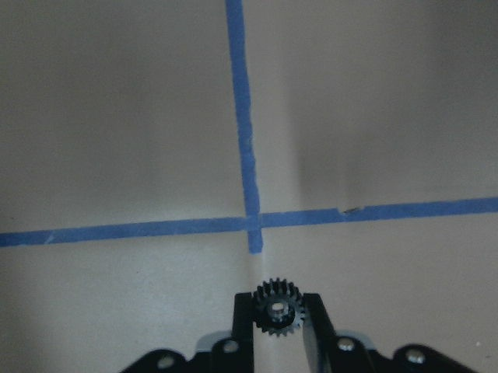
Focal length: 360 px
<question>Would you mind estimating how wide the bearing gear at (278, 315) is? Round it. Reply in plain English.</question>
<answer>I'd say 2 cm.</answer>
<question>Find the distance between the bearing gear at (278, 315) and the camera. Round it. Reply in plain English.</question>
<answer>It's 15 cm away.</answer>
